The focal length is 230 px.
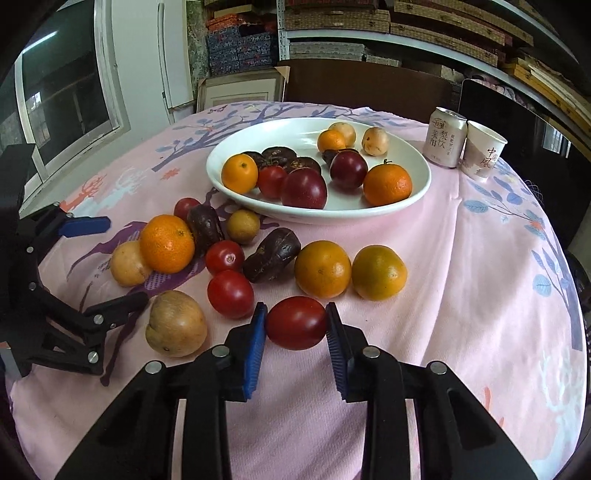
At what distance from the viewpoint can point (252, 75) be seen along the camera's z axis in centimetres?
97.7

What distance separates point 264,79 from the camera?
96.8cm

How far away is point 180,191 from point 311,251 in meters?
0.204

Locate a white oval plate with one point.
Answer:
(222,177)

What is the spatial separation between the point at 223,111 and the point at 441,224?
0.602 m

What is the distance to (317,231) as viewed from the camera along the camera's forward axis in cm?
19.5

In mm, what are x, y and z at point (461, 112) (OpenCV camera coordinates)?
(708, -598, 643)

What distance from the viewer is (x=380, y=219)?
204mm

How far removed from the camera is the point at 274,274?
5.55 inches

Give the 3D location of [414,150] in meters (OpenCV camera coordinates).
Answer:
(0.153, -0.132, 0.247)

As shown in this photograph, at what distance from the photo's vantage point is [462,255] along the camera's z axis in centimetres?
16.8

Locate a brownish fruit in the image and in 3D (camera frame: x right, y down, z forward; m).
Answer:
(177, 322), at (-0.065, 0.038, 0.107)

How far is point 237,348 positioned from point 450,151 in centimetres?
37.2

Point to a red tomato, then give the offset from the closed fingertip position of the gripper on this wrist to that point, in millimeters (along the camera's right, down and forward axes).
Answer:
(296, 322), offset (-2, -2, -22)

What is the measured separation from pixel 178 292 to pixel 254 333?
0.060m

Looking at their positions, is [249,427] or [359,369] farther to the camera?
[249,427]

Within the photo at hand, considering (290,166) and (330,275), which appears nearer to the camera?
(330,275)

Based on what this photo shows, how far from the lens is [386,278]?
13.1cm

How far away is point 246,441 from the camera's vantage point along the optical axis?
8.9 centimetres

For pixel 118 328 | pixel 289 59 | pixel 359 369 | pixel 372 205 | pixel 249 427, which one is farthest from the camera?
pixel 289 59

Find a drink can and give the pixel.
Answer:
(444,136)
